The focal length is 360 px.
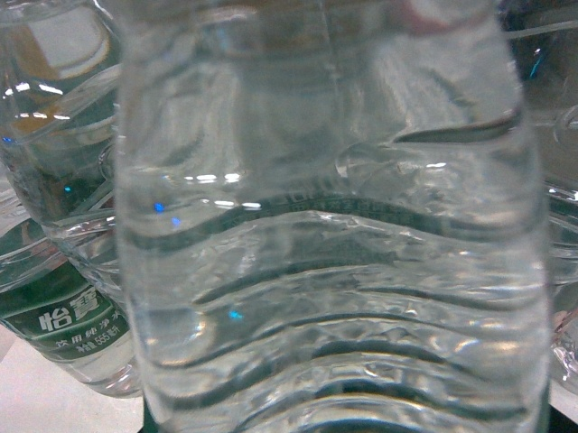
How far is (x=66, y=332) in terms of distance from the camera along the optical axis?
0.16 meters

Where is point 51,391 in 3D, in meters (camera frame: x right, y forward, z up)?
(-0.155, 0.227, -0.105)

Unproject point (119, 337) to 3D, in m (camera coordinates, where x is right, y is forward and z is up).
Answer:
(-0.094, 0.192, -0.060)

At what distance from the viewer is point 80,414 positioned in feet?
0.70

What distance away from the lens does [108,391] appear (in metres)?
0.22

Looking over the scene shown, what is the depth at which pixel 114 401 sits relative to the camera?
21.4 centimetres

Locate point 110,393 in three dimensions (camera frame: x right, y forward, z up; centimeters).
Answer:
(-11.3, 21.8, -10.3)

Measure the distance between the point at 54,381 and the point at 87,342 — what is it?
3.55 inches

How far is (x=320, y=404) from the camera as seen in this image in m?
0.08

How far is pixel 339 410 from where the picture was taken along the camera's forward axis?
0.08m

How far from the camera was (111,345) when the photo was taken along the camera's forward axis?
191 millimetres

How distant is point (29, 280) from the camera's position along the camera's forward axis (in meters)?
0.14

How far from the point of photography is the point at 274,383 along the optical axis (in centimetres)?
8.4
